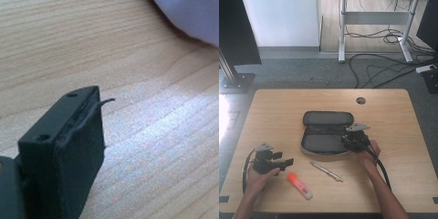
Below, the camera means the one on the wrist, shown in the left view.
How far does point (x=212, y=208) lie from the point of view of this shot?
(a) 123 mm (b) 33 mm (c) 64 mm
Answer:
a
Point (x=21, y=121) is how far from the camera?
(a) 81 mm (b) 132 mm
Answer:
b
How far apart are point (x=70, y=118) and point (x=218, y=195) in real space, point to point?
(a) 41 mm (b) 79 mm (c) 152 mm
Answer:
b
How far is point (x=159, y=24) from where the picture was taken?
(a) 83 mm (b) 345 mm (c) 170 mm
Answer:
c
Which object lies further away from the lens, point (x=184, y=152) or point (x=87, y=143)?
(a) point (x=184, y=152) (b) point (x=87, y=143)
Answer:
a
